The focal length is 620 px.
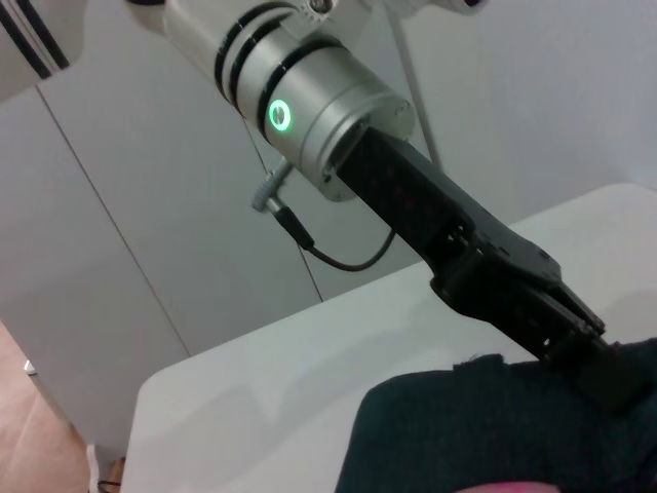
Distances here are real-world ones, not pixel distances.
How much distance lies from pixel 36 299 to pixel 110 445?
0.466m

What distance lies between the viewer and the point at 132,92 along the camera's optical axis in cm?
143.1

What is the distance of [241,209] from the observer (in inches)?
61.14

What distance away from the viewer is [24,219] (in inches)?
58.83

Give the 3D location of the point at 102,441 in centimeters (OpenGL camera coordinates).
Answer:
(-64.1, -53.0, -172.4)

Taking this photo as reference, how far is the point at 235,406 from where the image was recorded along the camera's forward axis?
1.913 feet

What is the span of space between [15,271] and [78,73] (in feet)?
1.669

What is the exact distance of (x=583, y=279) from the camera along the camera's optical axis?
0.571 metres

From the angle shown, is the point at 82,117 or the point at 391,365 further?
the point at 82,117

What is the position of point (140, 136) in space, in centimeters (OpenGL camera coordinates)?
(-45.7, 26.2, -146.4)

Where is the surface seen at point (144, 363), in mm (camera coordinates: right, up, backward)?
(-505, -304, -1653)

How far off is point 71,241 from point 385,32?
0.899 meters

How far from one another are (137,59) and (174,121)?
0.509 ft

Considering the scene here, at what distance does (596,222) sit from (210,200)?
42.01 inches

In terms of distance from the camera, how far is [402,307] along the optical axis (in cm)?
64.2

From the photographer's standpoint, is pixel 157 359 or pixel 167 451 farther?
pixel 157 359

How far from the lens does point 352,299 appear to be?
0.693m

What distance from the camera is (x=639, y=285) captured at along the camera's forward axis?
0.539 meters

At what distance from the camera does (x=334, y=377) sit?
576 millimetres

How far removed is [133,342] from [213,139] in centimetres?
57.5
